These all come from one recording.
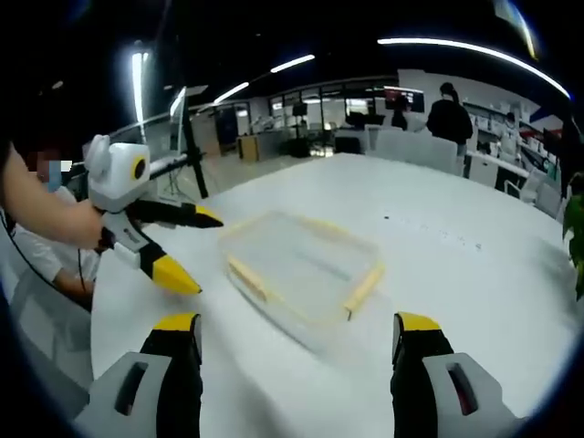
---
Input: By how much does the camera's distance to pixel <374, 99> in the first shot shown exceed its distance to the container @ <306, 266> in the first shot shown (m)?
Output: Just about 3.59 m.
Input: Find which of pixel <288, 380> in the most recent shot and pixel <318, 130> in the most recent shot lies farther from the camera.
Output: It would be pixel <318, 130> in the most recent shot.
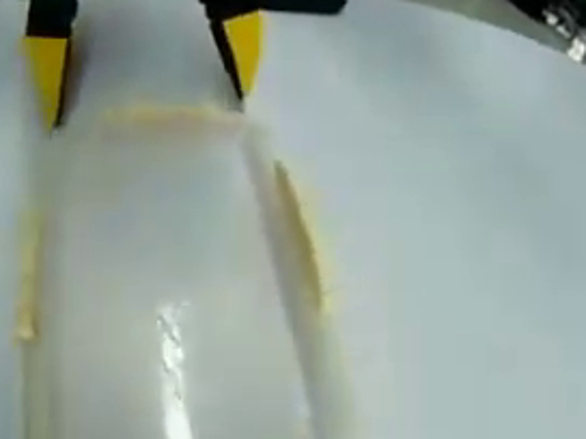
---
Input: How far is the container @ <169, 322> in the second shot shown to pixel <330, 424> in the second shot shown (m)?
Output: It's about 0.07 m.
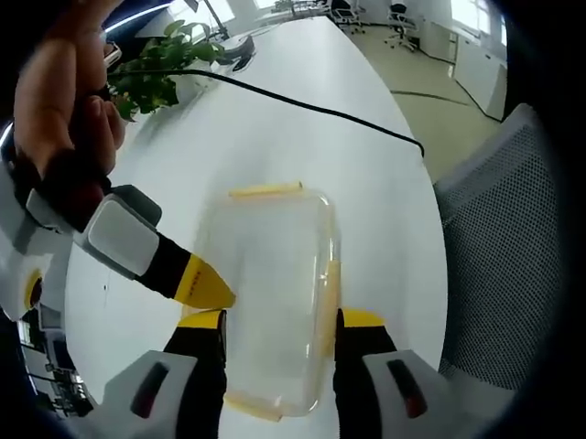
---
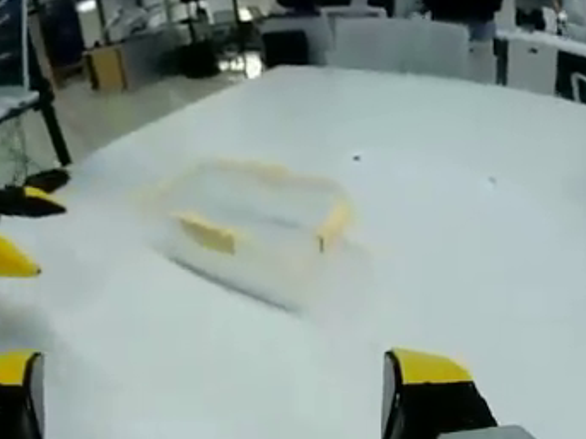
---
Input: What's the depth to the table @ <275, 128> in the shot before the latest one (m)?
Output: Roughly 0.29 m from the viewpoint.
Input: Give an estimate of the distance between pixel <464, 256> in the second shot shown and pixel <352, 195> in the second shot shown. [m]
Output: Estimated: 0.07 m.
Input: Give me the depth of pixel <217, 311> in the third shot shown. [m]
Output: Depth: 0.10 m.
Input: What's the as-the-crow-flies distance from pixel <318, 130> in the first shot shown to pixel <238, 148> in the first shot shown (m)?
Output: Roughly 2.19 m in a straight line.
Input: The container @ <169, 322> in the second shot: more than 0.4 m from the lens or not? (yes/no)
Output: no
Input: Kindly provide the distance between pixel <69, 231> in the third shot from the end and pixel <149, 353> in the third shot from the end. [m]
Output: Roughly 0.07 m.
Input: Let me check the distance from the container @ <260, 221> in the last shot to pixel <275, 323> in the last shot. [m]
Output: I'd say 0.15 m.
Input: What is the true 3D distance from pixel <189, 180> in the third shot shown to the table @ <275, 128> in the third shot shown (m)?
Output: Roughly 0.17 m in a straight line.
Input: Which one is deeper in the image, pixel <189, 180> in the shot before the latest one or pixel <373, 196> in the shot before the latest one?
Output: That's pixel <189, 180> in the shot before the latest one.
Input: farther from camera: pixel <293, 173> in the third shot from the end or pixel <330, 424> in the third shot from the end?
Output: Farther: pixel <293, 173> in the third shot from the end
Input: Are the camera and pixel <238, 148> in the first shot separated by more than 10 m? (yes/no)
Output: no
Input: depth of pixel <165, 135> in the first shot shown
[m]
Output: Somewhere near 4.06 m.
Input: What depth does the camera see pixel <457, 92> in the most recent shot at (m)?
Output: Depth: 0.81 m.
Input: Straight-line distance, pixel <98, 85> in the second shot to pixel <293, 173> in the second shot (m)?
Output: Best guess: 0.13 m.
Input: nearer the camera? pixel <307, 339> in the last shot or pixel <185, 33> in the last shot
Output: Pixel <307, 339> in the last shot is nearer.
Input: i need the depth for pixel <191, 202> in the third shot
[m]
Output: Close to 0.29 m.
